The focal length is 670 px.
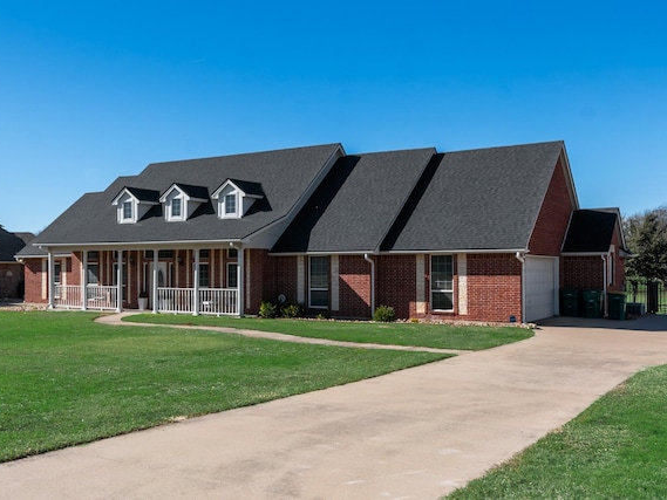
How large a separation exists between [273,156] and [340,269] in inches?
348

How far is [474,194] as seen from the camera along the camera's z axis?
1036 inches

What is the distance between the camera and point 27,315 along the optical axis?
27.8 meters

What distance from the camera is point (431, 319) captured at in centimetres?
2448

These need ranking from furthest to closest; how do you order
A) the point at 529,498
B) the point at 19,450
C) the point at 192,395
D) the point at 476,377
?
the point at 476,377 > the point at 192,395 > the point at 19,450 > the point at 529,498

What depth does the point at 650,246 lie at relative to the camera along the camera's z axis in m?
49.4

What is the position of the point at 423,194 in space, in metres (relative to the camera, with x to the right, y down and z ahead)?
(3.68, -2.25, 27.63)

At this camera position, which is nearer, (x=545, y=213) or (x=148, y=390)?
(x=148, y=390)

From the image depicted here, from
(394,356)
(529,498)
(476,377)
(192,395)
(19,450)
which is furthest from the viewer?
(394,356)

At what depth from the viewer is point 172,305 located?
29.1 meters

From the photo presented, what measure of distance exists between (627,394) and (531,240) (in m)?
13.9

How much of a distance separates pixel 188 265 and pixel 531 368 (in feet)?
62.0

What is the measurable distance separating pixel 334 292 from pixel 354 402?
52.7ft

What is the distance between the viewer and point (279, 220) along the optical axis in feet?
90.4

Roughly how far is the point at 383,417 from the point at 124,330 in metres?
14.2

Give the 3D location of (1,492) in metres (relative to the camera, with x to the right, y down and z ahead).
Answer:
(-2.93, 2.14, 5.90)

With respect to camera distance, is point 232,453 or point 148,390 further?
point 148,390

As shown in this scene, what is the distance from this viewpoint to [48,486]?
6.08 m

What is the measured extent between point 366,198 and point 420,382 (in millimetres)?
16783

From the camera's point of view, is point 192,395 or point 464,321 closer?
point 192,395

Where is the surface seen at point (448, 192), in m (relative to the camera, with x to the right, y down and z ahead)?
(4.60, -2.30, 27.11)

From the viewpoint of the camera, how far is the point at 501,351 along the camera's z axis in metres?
16.5

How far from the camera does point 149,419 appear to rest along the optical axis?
870 centimetres
